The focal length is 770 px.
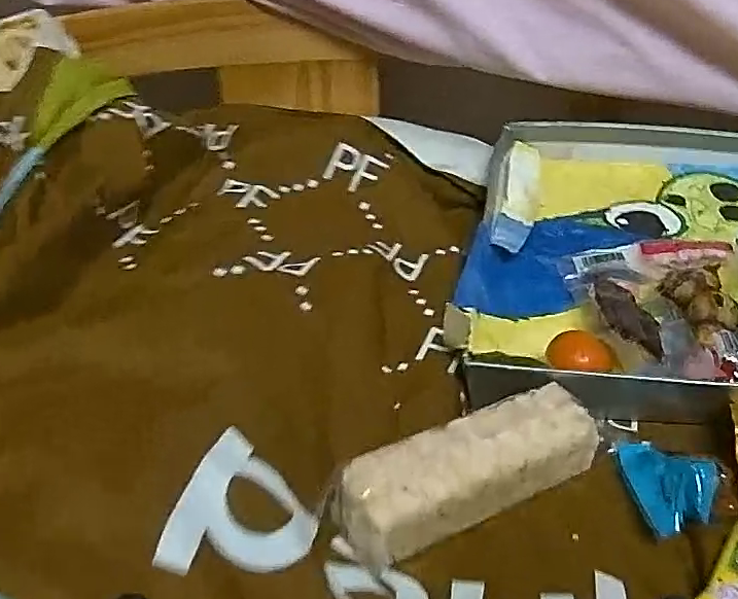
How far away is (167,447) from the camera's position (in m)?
0.263

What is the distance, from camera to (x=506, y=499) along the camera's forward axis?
0.301 m

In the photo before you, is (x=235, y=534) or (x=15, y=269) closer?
(x=235, y=534)

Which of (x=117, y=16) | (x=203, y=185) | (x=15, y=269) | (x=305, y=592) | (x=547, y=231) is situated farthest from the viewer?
(x=117, y=16)

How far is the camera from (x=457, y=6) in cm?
49.3

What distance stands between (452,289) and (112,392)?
200mm

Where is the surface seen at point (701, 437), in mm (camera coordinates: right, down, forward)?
(159, 63, 336)

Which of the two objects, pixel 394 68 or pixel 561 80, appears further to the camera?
pixel 394 68

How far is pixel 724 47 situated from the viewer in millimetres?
481

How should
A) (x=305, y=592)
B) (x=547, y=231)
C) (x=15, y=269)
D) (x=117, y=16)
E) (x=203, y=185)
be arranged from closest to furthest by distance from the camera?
(x=305, y=592), (x=15, y=269), (x=203, y=185), (x=547, y=231), (x=117, y=16)

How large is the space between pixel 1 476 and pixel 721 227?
0.439 metres

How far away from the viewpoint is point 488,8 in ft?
1.624

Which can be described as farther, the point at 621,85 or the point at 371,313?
the point at 621,85

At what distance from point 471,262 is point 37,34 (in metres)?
0.307

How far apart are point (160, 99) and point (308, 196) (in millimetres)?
195

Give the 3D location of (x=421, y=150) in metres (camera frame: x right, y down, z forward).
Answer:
(0.035, -0.103, 0.521)

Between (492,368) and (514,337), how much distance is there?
0.121ft

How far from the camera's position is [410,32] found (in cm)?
50.4

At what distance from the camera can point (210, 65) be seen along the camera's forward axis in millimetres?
547

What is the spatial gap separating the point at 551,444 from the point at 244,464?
12.7cm

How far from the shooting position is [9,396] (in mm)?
279

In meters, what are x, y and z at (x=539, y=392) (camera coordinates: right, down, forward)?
(0.076, 0.041, 0.333)

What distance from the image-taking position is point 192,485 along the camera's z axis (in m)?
0.248
